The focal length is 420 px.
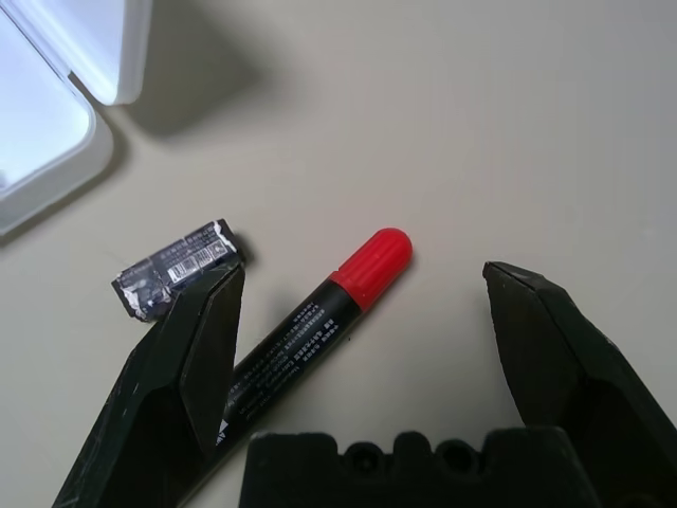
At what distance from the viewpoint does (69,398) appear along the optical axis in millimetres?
134

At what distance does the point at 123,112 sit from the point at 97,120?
0.018 m

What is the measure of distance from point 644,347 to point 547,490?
12.9cm

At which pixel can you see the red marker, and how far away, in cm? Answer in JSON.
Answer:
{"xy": [317, 318], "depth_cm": 13.8}

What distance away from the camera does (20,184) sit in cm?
14.6

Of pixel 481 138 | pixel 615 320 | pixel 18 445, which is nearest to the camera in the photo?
pixel 18 445

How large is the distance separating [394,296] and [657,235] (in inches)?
4.36

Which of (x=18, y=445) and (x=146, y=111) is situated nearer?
(x=18, y=445)

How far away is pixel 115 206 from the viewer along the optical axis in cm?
15.8

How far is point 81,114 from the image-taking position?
6.41 inches

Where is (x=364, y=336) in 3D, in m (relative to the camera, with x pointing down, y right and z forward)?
(0.029, 0.012, 0.149)

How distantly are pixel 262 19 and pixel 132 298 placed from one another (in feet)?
0.461

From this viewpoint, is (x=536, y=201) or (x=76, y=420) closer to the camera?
(x=76, y=420)

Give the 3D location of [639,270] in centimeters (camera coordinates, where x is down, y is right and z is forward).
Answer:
(0.7, 11.9, 16.0)

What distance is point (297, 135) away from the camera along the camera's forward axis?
6.76 inches

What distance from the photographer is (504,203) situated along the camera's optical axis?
0.546ft

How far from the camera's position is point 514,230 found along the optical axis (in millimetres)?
163

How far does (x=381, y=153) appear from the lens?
17.0cm
